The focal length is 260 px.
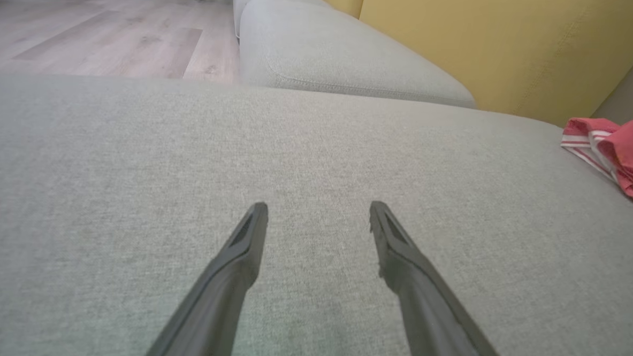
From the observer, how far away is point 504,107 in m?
0.65

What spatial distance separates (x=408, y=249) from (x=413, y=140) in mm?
210

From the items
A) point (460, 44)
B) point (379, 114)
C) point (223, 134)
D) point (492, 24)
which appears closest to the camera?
point (223, 134)

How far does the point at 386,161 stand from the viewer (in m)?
0.22

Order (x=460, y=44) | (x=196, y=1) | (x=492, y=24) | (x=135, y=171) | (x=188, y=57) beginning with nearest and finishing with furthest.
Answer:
(x=135, y=171), (x=492, y=24), (x=460, y=44), (x=188, y=57), (x=196, y=1)

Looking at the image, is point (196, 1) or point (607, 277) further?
point (196, 1)

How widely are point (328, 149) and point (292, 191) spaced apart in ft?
0.20

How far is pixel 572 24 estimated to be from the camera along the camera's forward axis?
1.704 ft

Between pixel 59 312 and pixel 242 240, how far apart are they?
9.0 cm

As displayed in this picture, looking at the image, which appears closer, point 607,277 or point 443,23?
point 607,277

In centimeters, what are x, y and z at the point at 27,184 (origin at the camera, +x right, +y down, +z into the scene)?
(-16.7, 0.4, 14.3)

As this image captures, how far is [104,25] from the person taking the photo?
1.63 m

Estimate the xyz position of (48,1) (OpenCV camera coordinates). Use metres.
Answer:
(-2.056, -1.366, 1.907)

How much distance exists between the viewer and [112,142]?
7.24 inches

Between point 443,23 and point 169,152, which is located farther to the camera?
point 443,23

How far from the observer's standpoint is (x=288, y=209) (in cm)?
16.3

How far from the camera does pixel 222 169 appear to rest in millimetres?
180

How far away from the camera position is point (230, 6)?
2.89 meters

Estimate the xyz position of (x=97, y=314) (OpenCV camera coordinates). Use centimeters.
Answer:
(-9.1, 5.7, 10.2)

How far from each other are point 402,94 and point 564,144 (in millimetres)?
301

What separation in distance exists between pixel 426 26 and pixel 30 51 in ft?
5.71

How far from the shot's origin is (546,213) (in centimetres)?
21.3

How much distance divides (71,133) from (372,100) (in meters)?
0.32
